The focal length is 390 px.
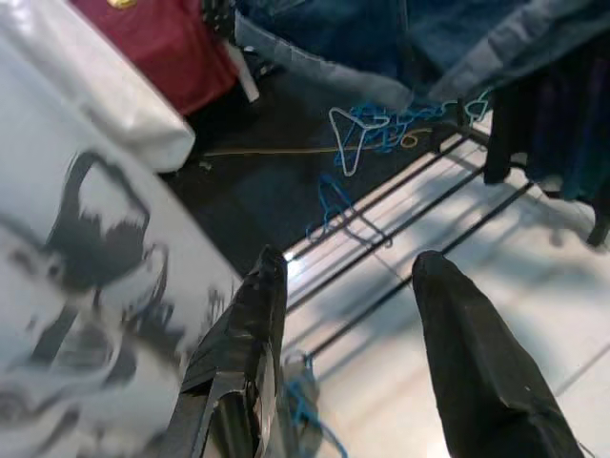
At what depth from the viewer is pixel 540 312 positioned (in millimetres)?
726

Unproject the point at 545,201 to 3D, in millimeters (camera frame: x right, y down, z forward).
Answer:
(531, -61, 863)

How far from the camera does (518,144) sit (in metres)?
0.67

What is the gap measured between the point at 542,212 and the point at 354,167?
0.50 m

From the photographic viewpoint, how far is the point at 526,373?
0.208ft

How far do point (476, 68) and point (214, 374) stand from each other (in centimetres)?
33.9

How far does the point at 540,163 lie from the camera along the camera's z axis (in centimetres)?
65.1

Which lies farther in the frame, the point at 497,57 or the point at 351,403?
the point at 351,403

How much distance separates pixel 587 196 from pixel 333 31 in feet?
1.76

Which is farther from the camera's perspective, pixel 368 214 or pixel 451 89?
pixel 368 214

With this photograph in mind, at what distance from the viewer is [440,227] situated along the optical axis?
0.91m

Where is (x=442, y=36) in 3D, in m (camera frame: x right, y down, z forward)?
(0.111, -0.160, 0.320)

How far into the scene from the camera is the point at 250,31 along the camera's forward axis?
0.40 metres

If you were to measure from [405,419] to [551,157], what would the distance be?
1.664 feet

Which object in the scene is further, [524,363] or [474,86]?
[474,86]

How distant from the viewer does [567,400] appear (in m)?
0.63

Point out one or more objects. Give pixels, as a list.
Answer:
- white printed shirt [75,259]
- dark floor [256,191]

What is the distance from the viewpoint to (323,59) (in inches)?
15.01
